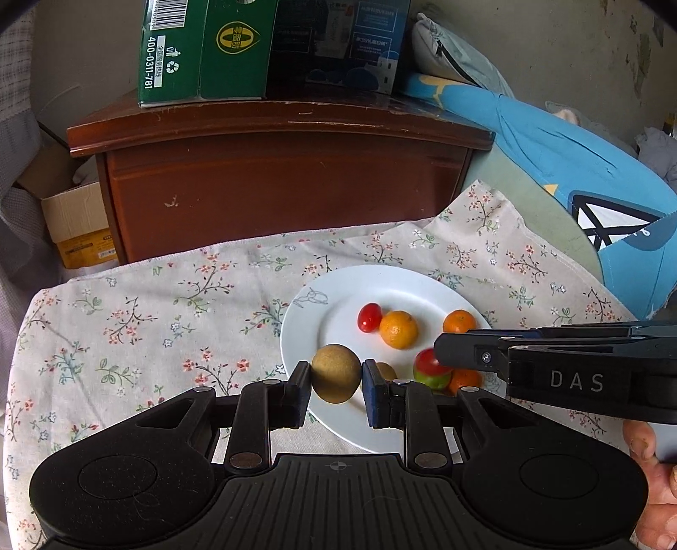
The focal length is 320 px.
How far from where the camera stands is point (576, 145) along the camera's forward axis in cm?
25.3

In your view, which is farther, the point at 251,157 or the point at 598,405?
the point at 251,157

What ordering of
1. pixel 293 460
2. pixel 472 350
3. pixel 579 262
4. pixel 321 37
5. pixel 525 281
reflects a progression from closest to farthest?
pixel 293 460 → pixel 472 350 → pixel 579 262 → pixel 525 281 → pixel 321 37

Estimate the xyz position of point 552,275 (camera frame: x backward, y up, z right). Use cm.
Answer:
(-31.3, 1.9, 25.3)

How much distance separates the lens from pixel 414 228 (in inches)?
16.00

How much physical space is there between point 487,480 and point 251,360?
0.21m

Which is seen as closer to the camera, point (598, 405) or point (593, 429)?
point (598, 405)

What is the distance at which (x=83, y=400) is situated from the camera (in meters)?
0.18

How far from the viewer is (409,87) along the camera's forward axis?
47.9 cm

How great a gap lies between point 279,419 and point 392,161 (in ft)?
1.06

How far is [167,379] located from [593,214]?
0.44 metres

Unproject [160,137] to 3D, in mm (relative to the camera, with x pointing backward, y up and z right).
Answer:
(-211, 130, -150)

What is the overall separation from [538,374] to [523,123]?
1.209 ft

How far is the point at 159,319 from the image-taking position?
0.826 ft

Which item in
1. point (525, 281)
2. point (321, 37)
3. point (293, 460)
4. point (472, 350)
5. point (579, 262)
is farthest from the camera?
point (321, 37)

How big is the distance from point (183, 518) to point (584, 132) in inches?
16.95

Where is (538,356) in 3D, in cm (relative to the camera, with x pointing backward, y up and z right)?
(-8.5, -2.1, 6.3)

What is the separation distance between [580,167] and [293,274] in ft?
1.13

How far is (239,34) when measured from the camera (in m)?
0.18

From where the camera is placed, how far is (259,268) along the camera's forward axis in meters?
0.31

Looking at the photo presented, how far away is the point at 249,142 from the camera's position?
0.26m

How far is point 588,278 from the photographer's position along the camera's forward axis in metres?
0.27

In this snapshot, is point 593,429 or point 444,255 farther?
point 444,255
